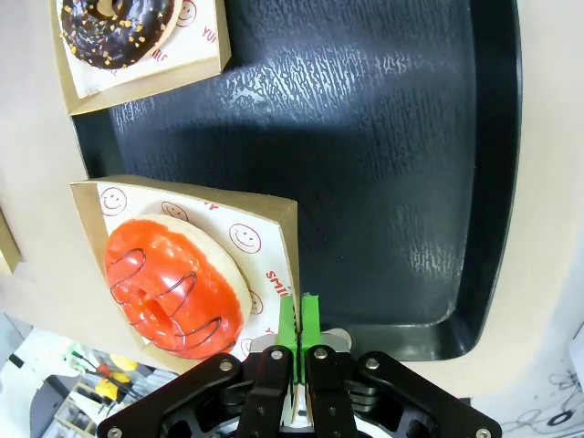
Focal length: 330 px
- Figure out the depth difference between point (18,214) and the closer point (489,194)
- 0.137 m
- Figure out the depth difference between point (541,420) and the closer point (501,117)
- 1.398 m
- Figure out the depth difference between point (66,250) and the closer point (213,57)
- 0.144 m
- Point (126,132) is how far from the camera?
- 0.218 m
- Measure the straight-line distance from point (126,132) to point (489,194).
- 0.252 m
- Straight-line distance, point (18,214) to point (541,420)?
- 2.751 m
